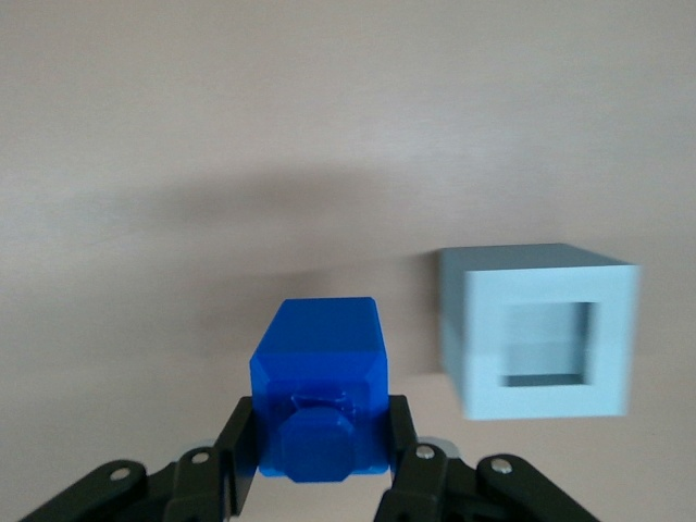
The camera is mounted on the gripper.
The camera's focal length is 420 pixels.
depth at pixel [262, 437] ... 141 millimeters
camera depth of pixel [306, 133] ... 290 millimeters
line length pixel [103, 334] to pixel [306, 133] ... 219 millimeters
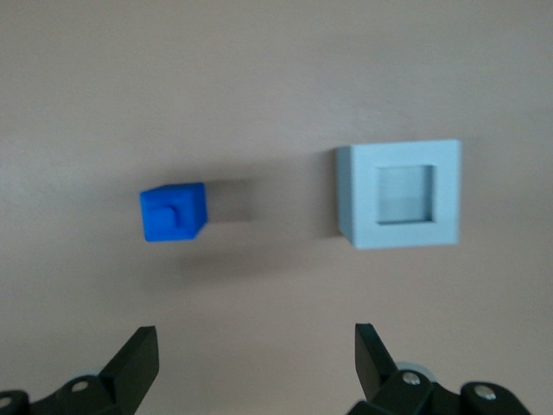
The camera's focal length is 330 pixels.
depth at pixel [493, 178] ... 356 millimeters
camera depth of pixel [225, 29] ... 331 millimeters
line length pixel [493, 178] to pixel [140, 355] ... 376 millimeters
